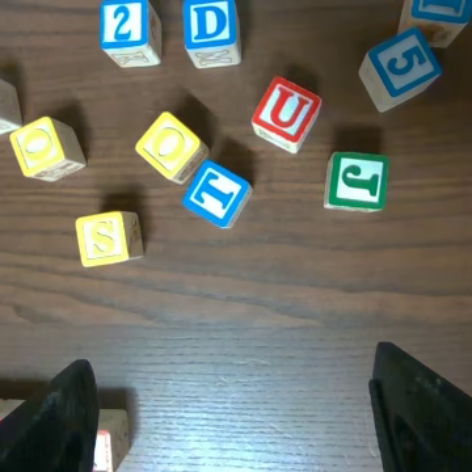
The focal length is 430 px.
Prompt: Should a gripper that must stay clear of the yellow-topped cube at 171,148 avoid moving right from the block at 285,117, as seen by the camera?
Response: No

Prompt: With the camera looking straight north, which compass direction, west or east, leads from the yellow-topped cube at 171,148 toward the block at 285,117?
Response: East

